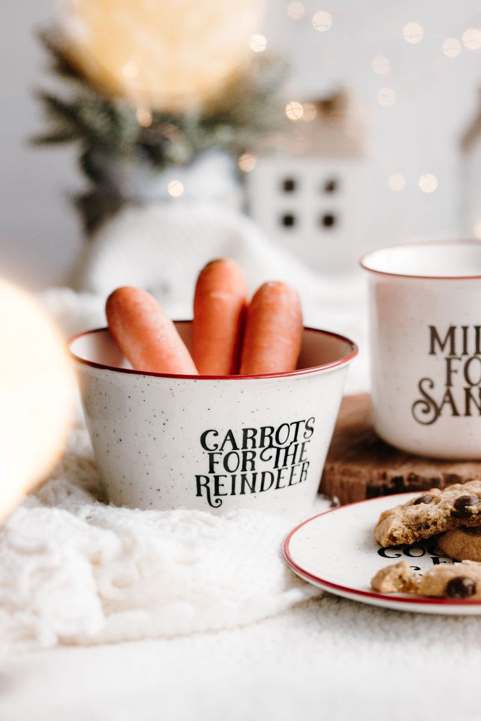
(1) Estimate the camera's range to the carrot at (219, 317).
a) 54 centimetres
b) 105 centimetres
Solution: a) 54 centimetres
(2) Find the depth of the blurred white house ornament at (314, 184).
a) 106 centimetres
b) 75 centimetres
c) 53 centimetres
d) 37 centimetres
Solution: a) 106 centimetres
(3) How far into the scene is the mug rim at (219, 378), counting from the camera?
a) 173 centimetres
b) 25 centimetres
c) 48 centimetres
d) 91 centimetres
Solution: c) 48 centimetres
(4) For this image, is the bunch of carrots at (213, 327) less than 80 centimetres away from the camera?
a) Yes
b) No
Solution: a) Yes
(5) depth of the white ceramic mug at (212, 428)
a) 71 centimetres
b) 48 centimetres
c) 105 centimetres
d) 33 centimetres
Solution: b) 48 centimetres
